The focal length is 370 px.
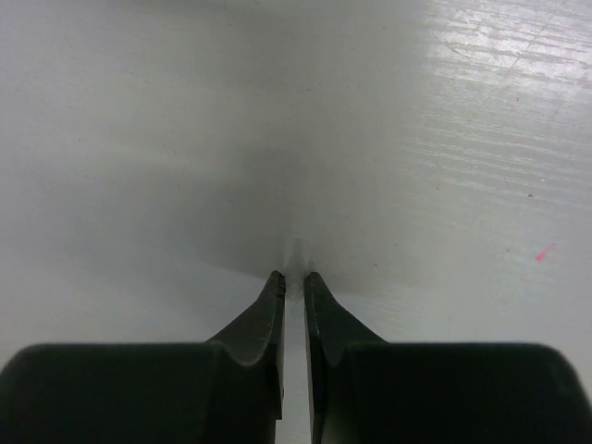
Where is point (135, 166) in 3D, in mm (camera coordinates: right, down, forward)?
(-64, -23, 141)

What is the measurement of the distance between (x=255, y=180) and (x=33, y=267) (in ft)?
0.411

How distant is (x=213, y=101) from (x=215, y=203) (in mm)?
38

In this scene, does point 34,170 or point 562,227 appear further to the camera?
point 34,170

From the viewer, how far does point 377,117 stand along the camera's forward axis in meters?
0.118

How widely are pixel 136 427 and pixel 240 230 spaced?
0.382 feet

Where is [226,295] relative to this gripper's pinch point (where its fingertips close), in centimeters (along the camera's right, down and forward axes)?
(-3.1, 0.8, 1.1)

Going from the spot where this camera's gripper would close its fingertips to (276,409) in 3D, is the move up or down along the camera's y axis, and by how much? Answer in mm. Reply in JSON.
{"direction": "down", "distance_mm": 30}

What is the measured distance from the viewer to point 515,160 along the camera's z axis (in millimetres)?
115

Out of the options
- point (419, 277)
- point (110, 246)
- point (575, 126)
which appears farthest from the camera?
point (110, 246)

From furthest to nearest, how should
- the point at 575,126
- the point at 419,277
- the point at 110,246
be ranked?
the point at 110,246, the point at 419,277, the point at 575,126

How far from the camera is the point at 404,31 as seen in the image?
0.348 ft

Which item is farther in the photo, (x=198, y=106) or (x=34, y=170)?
(x=34, y=170)

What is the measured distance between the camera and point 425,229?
131 mm

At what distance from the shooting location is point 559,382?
0.032 metres

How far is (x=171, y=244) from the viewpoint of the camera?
0.504ft

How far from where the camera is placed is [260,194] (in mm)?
137

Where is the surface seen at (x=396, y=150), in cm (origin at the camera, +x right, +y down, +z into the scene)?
(3.2, -2.5, 12.1)

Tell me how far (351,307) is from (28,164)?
0.481 feet

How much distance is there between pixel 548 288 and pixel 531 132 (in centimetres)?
5.9

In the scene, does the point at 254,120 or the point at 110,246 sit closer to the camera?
the point at 254,120

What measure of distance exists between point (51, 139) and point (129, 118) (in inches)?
1.46

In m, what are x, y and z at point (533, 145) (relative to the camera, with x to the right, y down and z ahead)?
(0.073, -0.025, 0.113)

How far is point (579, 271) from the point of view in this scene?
127mm

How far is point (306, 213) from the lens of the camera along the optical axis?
136mm

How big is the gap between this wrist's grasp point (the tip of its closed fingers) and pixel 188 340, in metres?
0.068

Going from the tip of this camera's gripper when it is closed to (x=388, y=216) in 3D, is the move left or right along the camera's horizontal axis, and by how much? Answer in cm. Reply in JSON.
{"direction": "right", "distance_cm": 3.4}
